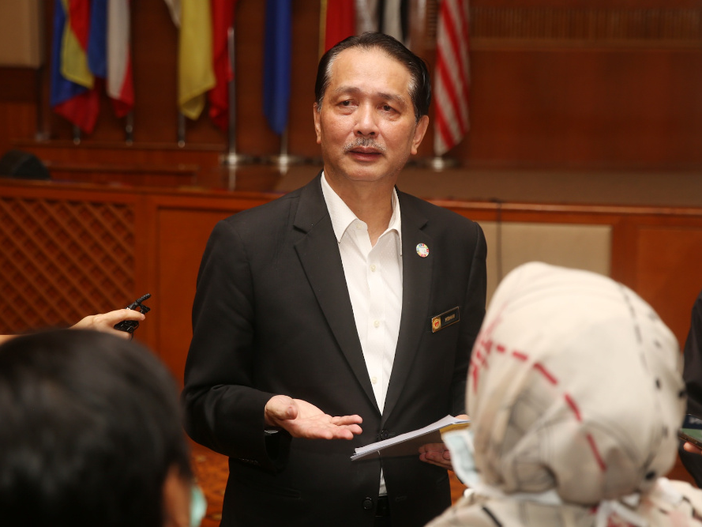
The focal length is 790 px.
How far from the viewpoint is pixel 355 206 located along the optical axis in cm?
180

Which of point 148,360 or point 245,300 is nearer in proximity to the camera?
point 148,360

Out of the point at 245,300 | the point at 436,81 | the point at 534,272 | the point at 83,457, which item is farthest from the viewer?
the point at 436,81

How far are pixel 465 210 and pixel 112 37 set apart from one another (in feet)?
11.4

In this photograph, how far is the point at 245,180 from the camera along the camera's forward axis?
15.7ft

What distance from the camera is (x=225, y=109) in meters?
6.13

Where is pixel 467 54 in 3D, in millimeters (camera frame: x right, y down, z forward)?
(870, -1557, 5845)

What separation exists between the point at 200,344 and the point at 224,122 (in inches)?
188

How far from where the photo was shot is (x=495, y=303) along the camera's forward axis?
0.90m

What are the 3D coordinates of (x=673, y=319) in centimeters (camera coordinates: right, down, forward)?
(149, 26, 360)

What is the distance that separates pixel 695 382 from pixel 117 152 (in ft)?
17.1

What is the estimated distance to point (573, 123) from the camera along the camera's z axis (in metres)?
5.95

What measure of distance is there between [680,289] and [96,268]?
111 inches

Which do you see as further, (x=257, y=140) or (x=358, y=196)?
(x=257, y=140)

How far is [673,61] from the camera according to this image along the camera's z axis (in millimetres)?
5748

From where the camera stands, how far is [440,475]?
67.8 inches

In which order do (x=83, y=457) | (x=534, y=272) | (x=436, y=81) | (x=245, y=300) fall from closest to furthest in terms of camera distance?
(x=83, y=457) → (x=534, y=272) → (x=245, y=300) → (x=436, y=81)

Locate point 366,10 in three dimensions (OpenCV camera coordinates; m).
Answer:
(0.11, -1.80, 5.62)

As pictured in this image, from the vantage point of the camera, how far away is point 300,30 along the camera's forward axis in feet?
20.1

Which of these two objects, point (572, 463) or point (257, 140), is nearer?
point (572, 463)

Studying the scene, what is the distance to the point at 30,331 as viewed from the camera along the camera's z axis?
867 mm

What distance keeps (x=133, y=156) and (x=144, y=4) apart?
118 centimetres

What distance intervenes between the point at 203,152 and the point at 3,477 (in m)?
5.62
